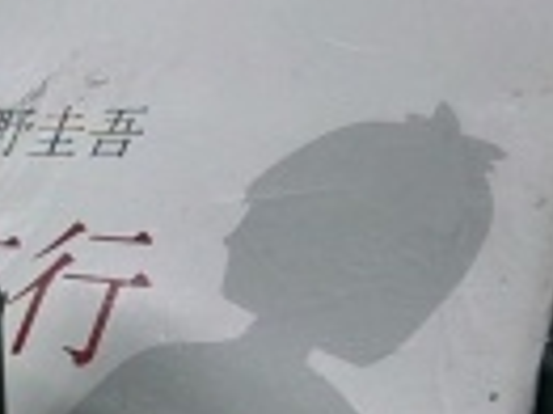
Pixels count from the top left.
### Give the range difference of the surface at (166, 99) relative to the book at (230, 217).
About 2.2 cm.

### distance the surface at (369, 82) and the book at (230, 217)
About 2.3 cm.

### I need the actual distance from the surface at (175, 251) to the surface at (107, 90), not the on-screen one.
About 4.1 cm.

